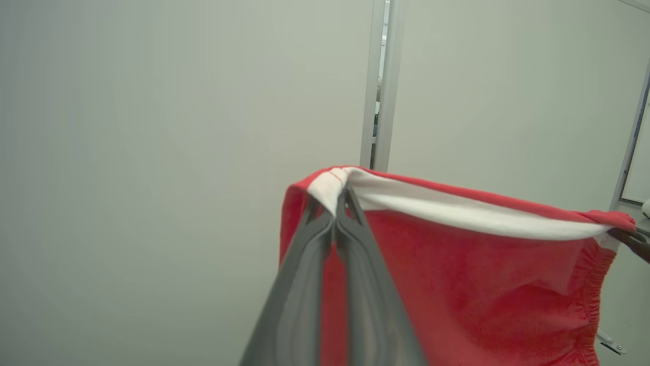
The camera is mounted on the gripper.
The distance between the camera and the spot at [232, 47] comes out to 40.8 cm.
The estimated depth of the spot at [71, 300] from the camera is 46.1 cm.
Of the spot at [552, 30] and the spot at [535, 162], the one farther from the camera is the spot at [535, 162].
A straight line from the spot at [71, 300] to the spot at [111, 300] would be 7.5 cm long.
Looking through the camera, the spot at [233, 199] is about 47.3 cm away.
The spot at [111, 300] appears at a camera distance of 47.6 cm.
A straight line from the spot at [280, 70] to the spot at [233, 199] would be 25.1 cm long.
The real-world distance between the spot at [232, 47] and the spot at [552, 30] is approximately 63.4 cm.
